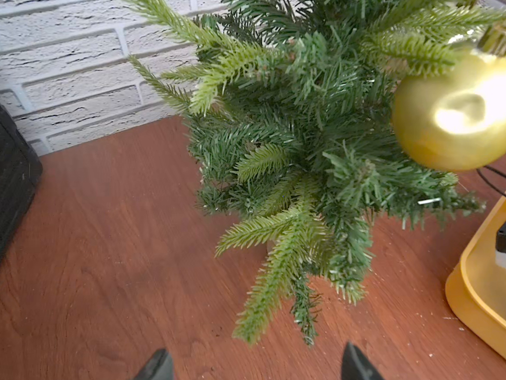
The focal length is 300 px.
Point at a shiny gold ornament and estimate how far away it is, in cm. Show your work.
Pixel: (460, 117)
Edges: (448, 71), (499, 156)
Apparent size = √((499 − 448)² + (156 − 71)²) = 99 px
Actual size ≈ 3.9 cm
Distance = focal length × actual size / apparent size = 300 × 3.9 / 99 = 11.8 cm
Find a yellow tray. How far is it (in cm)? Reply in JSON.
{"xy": [498, 301], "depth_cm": 38.4}
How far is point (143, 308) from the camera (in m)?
0.37
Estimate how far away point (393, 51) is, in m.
0.15
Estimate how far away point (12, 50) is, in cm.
42.4
